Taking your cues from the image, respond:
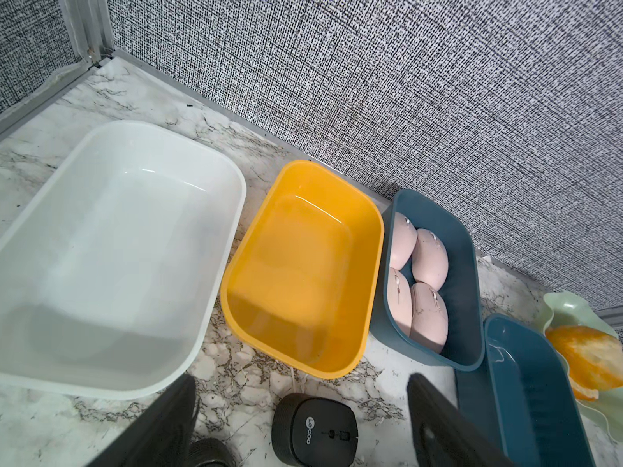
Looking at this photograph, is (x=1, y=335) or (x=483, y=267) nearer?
(x=1, y=335)

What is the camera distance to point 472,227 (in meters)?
0.551

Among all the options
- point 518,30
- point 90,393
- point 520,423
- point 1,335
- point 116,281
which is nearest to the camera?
point 90,393

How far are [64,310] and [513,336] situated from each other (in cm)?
57.9

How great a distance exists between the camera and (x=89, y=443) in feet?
0.647

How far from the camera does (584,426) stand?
45.6 centimetres

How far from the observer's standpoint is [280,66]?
0.397 m

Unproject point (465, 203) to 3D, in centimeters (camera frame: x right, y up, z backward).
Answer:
(28.9, 5.3, -51.3)

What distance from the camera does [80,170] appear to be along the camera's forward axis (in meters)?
0.241

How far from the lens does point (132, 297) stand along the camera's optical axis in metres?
0.253

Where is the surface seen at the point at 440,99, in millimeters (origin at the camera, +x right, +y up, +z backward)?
(186, 182, -393)

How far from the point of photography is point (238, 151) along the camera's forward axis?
0.399m

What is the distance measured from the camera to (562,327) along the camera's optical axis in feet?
1.533

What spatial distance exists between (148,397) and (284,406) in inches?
5.00

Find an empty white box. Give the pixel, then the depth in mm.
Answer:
[95,258], 255 mm

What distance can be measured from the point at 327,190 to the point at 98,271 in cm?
28.8

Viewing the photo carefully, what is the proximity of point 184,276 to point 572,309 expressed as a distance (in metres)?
0.656

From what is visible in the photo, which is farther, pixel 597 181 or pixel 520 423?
pixel 597 181
